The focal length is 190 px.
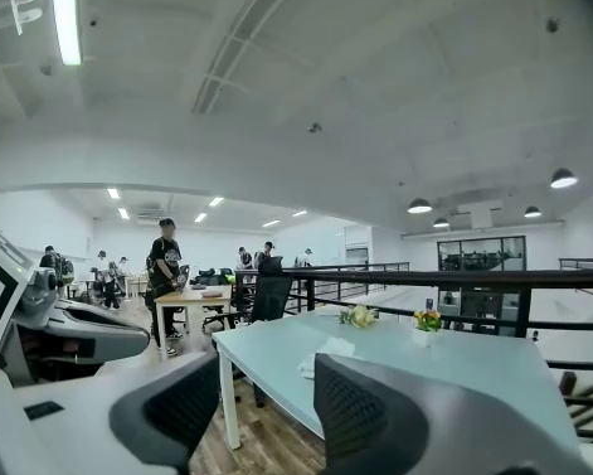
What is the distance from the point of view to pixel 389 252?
6.31 meters

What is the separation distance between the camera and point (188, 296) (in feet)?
5.91

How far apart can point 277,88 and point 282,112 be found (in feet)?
1.53

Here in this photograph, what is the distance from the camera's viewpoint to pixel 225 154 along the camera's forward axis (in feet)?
8.77

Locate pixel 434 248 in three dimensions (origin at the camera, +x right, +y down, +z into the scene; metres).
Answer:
(4.857, 0.274, 6.071)

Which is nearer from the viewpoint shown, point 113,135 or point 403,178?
point 113,135

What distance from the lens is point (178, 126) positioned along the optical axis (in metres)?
2.23

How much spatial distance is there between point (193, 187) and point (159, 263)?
3.715 feet

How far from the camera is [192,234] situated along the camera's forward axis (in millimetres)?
5490

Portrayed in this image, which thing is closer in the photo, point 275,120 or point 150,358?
point 150,358

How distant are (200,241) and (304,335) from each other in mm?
5725

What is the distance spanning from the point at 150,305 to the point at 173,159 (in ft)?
6.49

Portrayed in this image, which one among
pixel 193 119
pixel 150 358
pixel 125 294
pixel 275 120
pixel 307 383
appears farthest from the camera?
pixel 125 294

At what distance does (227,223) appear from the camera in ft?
19.32

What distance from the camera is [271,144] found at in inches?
123.98

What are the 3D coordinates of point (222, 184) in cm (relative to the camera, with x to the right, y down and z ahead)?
(-106.5, -80.0, 262.9)

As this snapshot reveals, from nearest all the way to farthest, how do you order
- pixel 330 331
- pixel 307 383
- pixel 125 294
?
pixel 307 383
pixel 330 331
pixel 125 294

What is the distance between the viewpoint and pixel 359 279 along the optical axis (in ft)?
3.98

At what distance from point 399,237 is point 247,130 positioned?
20.418ft

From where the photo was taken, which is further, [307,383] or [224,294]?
[224,294]

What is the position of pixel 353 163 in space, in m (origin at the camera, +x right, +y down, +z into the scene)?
(1.306, -1.698, 4.272)

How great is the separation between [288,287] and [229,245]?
4.87 m

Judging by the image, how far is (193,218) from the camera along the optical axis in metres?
5.58
